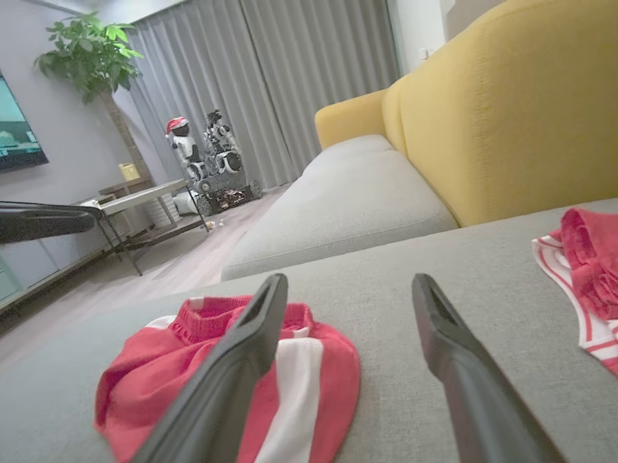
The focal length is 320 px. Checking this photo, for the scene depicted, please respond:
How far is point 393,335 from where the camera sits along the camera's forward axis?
27.0 cm

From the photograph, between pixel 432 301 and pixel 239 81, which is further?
pixel 239 81

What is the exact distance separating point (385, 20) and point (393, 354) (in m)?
3.808

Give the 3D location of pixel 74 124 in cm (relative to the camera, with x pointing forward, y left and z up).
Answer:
(305.3, 204.9, 93.5)

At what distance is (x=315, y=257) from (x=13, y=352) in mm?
1778

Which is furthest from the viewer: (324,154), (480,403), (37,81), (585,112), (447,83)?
(37,81)

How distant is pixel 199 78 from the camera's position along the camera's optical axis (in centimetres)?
374.4

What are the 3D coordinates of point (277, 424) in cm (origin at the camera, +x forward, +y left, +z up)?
(18.5, 1.9, -11.6)

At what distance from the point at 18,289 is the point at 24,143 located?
1.196 m

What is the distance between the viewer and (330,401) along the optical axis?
0.676 ft

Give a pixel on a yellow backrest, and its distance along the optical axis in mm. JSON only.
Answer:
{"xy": [512, 115], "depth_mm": 495}

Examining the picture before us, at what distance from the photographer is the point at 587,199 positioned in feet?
1.671

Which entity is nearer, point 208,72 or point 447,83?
point 447,83

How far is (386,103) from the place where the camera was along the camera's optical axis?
2.214m

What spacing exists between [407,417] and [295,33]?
390.4cm

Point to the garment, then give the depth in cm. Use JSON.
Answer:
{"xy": [138, 372], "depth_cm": 23.5}

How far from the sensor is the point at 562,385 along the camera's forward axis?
18.0 cm

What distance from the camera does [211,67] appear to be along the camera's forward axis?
3.694 meters

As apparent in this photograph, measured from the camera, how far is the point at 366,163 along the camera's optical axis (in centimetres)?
133.2
